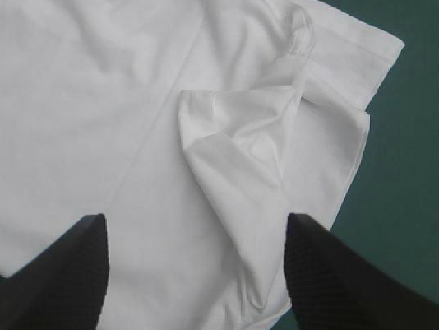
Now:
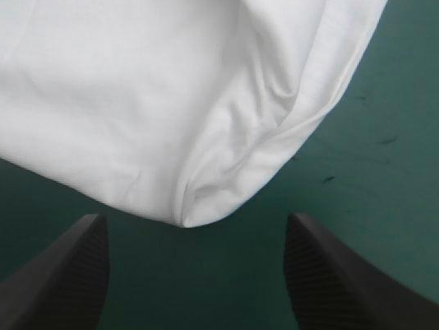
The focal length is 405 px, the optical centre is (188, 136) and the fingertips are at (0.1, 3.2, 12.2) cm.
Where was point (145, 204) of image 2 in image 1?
out of view
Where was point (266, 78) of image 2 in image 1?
[248, 293]
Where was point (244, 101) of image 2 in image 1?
[234, 305]
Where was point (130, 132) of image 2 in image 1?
[157, 308]
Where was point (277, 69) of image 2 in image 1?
[254, 290]
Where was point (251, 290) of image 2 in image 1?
out of view
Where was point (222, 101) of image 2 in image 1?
[220, 301]
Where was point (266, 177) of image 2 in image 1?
out of view
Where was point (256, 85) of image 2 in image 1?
[241, 295]
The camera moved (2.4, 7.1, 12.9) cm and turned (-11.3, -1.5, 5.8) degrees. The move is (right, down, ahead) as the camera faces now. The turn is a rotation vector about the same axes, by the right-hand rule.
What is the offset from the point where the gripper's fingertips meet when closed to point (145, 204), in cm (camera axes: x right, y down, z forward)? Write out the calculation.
In image 1: out of view, so can't triangulate
Depth ≈ 19.8 cm
Right of the camera = (x - centre x) × depth / focal length = (145 - 188) × 19.8 / 405 = -2.1 cm
Down from the camera = (y - centre y) × depth / focal length = (204 - 136) × 19.8 / 405 = 3.3 cm
From the fingertips = (right, down, depth) - fingertips = (-2.1, 3.3, 19.8) - (0.1, 3.2, 12.2) = (-2.2, 0.1, 7.6) cm
Is that point where the fingertips would close? no
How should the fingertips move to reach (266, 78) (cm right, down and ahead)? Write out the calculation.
In image 1: (248, 293)
Lens distortion: small
Corrected for the turn = (248, 293) rotated by (11.3, 1.5, -5.8) degrees = (266, 200)
Parallax in y = 200 - 78 = 122 px
Pixels from centre = 200 - 136 = 64 px
Depth = (focal length × move down - pixels from centre × move ahead) / parallax = (405 × 7.1 - 64 × 12.9) / 122 = (2875.5 - 825.6) / 122 = 2049.9 / 122 = 16.8 cm
Right of the camera = (x - centre x) × depth / focal length = (266 - 188) × 16.8 / 405 = 3.2 cm
Down from the camera = (y - centre y) × depth / focal length = (78 - 136) × 16.8 / 405 = -2.4 cm
From the fingertips = (right, down, depth) - fingertips = (3.2, -2.4, 16.8) - (0.1, 3.2, 12.2) = (3.1, -5.6, 4.6) cm
Is that point where the fingertips would close? no
